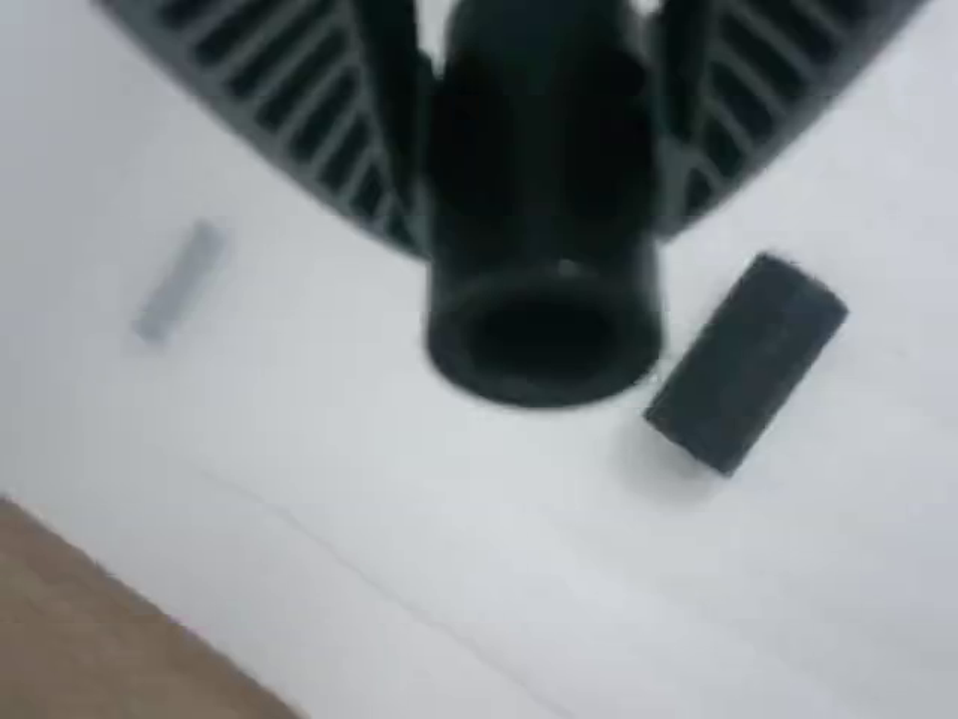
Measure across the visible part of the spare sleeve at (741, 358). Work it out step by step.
True span ≈ 3.5 cm
Edges: (702, 330), (789, 393)
Apparent span = √((789 - 702)² + (393 - 330)²) = 107 px
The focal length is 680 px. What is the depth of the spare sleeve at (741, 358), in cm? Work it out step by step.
Depth = focal length × true span / apparent span = 680 × 3.5 / 107 = 22.2 cm
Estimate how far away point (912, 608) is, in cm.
27.0
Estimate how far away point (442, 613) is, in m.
0.261
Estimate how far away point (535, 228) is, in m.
0.079
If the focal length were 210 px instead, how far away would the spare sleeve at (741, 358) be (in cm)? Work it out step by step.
Depth = focal length × true span / apparent span = 210 × 3.5 / 107 = 6.9 cm
